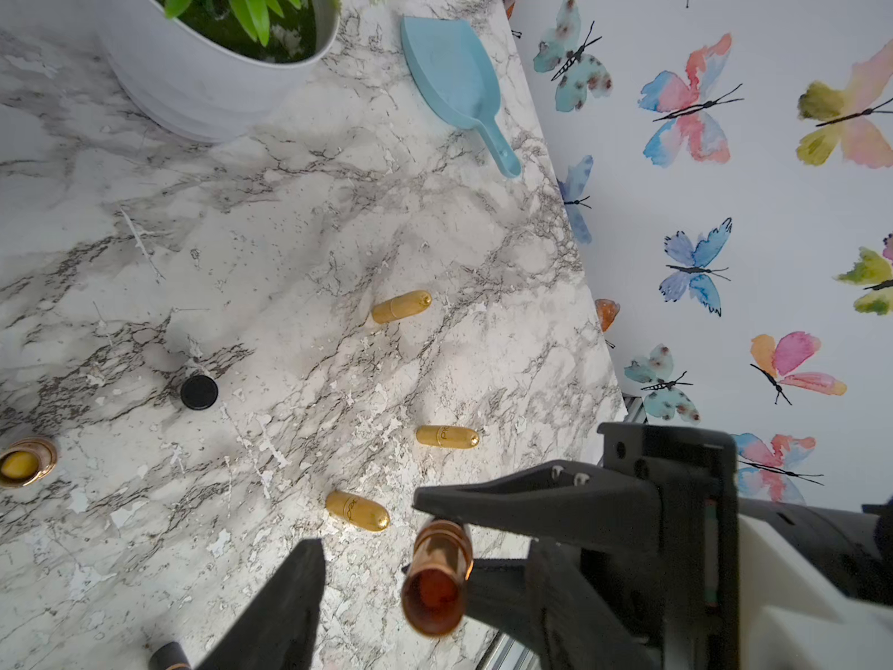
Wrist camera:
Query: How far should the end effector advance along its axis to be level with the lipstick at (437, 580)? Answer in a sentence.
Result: To be level with the lipstick at (437, 580), the gripper must still advance 10 millimetres.
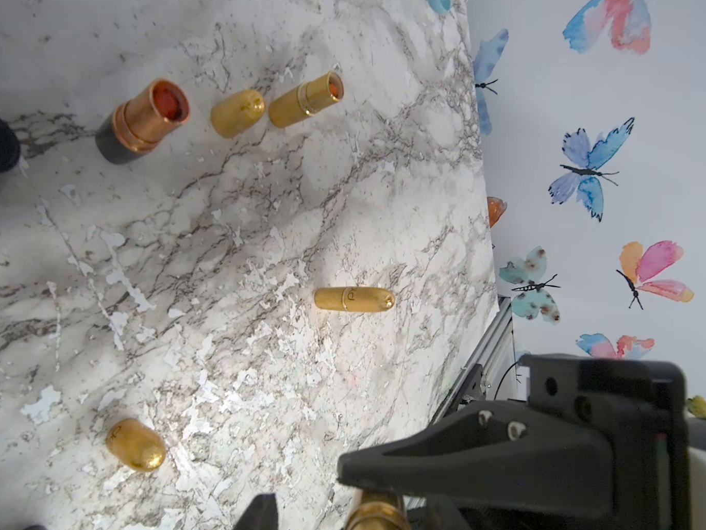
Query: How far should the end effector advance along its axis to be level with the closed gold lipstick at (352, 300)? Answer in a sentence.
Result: To be level with the closed gold lipstick at (352, 300), the gripper must still advance 181 millimetres.
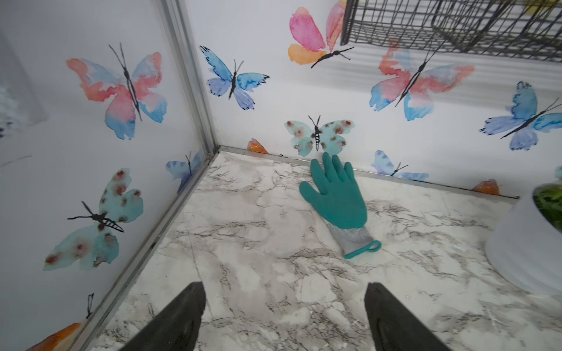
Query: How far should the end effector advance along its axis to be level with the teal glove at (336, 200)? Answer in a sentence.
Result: To be level with the teal glove at (336, 200), the gripper must still advance 257 millimetres.
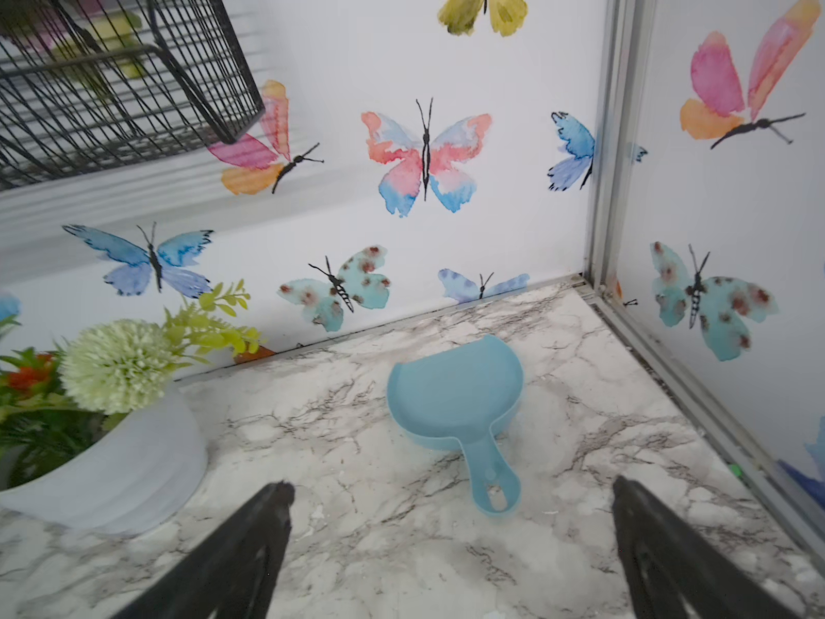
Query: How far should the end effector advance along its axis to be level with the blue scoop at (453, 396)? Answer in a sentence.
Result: To be level with the blue scoop at (453, 396), the gripper must still advance 221 millimetres.
